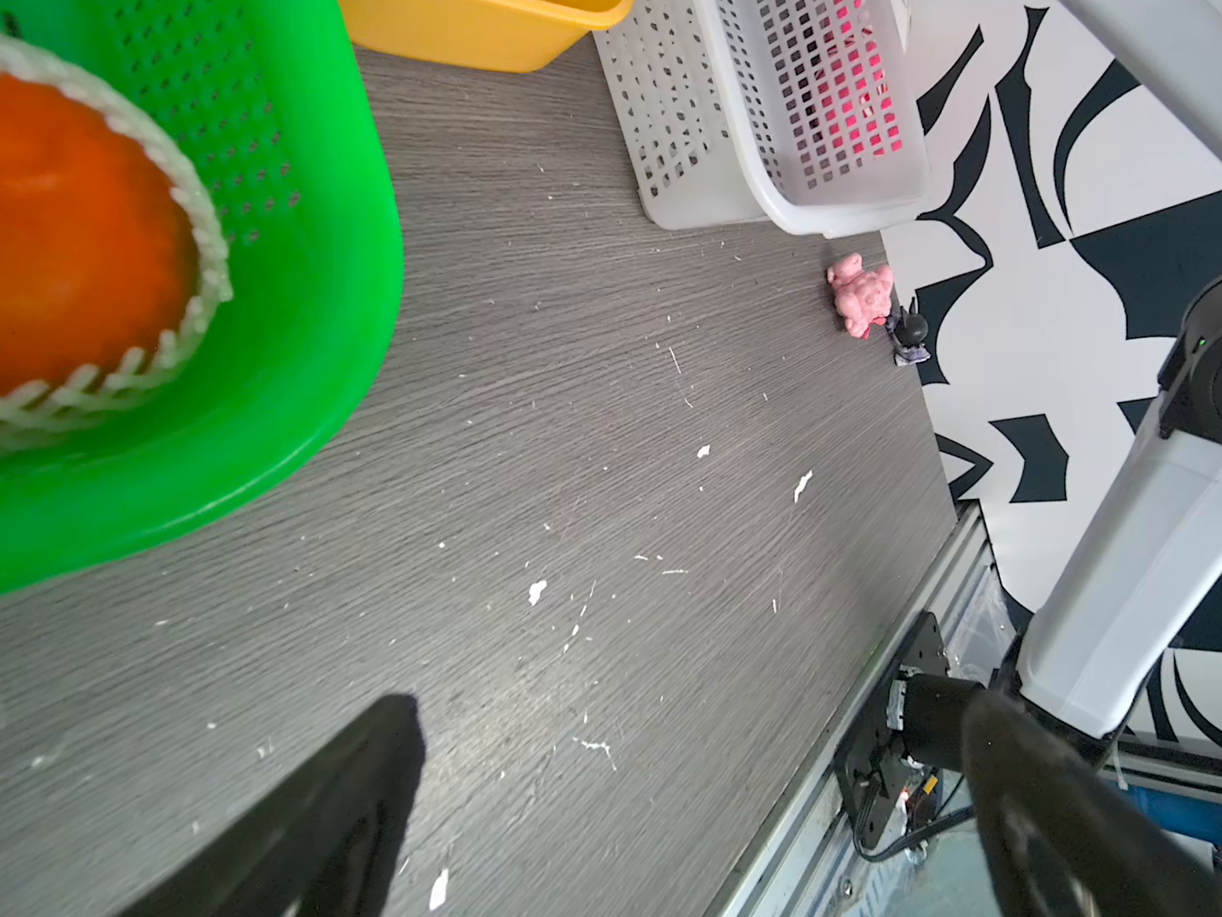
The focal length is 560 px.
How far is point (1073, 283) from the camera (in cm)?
58.7
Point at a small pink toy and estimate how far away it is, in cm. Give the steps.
Position in the image: (861, 287)
Opposite edges: (847, 258), (881, 323)
Span in the image = √((881 − 847)² + (323 − 258)²) = 73 px
Actual span ≈ 6.4 cm
Depth = focal length × actual span / span in the image = 560 × 6.4 / 73 = 49.1 cm
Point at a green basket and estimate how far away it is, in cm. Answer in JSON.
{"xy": [195, 14], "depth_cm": 14.5}
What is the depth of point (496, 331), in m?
0.267
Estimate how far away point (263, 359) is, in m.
0.129
